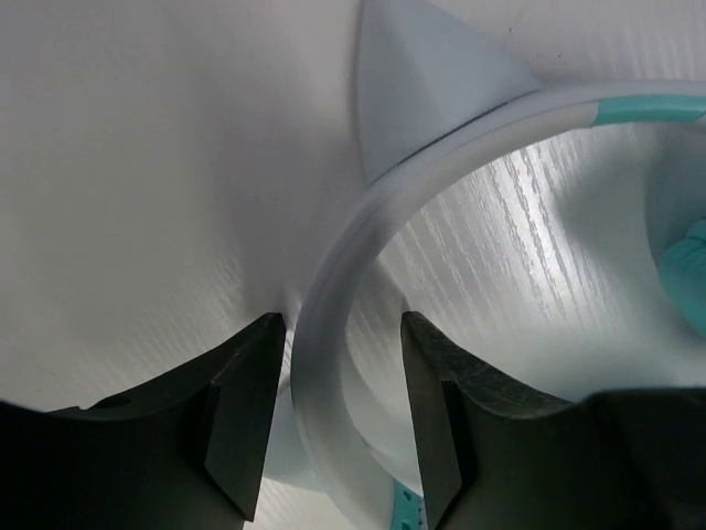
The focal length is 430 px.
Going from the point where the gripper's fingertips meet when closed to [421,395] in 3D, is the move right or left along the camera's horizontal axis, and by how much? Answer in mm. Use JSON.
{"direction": "right", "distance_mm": 22}

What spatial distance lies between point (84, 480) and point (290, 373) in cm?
10.3

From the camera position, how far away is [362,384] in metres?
0.16

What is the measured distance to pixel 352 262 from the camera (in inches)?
4.98

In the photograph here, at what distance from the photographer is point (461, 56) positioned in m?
0.11

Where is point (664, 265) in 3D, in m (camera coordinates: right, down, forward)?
(0.099, -0.002, 0.138)

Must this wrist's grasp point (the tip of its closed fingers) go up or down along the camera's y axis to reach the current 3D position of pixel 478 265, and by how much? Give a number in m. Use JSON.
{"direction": "up", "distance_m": 0.018}

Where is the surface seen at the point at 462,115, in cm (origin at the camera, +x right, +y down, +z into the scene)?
(2.9, -4.2, 11.6)

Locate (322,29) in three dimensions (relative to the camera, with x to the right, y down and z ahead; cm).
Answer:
(-0.9, -6.4, 11.3)

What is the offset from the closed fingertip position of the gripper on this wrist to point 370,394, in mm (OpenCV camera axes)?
(11, 29, 8)

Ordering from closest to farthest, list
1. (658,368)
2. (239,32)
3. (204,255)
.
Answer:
(239,32)
(204,255)
(658,368)

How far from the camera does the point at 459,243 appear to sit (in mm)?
139

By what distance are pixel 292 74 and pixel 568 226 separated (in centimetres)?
9.7

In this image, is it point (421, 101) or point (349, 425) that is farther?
point (349, 425)

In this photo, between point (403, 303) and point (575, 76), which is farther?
point (403, 303)

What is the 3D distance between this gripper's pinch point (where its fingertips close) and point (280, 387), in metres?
0.03

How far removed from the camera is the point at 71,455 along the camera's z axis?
47mm

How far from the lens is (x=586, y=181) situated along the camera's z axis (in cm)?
13.2

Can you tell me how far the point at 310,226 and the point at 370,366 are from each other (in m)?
0.06

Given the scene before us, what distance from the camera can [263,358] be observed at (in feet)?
0.40

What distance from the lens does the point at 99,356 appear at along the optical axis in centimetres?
15.1

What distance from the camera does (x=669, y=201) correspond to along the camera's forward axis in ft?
0.44

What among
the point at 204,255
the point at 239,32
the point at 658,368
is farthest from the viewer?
the point at 658,368

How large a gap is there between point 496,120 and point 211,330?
0.366 ft

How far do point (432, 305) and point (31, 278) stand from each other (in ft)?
0.43

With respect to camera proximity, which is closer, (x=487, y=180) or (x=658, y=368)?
(x=487, y=180)

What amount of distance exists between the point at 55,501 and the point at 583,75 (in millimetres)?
145
